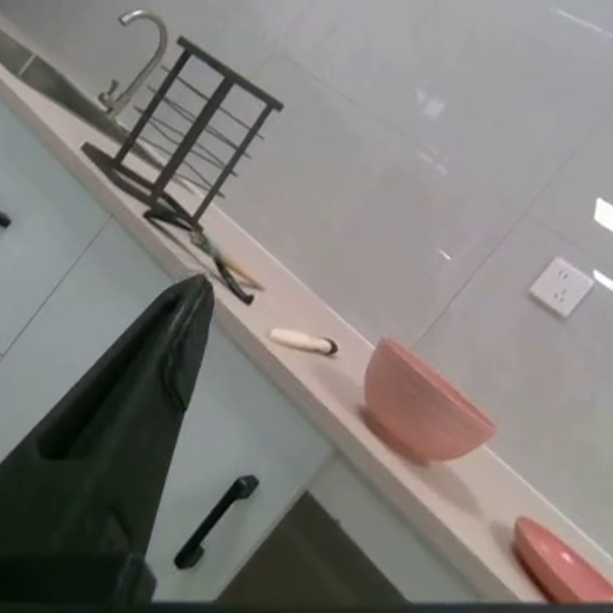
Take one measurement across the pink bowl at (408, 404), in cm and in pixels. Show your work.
True size ≈ 12.1 cm
Opposite edges: (367, 369), (465, 454)
Size in pixels = √((465 - 367)² + (454 - 369)²) = 130 px
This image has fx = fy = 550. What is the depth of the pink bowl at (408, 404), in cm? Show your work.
Depth = focal length · true size / size in pixels = 550 · 12.1 / 130 = 51.2 cm
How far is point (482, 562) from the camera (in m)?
0.40
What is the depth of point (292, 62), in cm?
139.3
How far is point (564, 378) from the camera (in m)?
0.97
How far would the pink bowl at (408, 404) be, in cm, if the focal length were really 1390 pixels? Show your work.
Depth = focal length · true size / size in pixels = 1390 · 12.1 / 130 = 129.4 cm
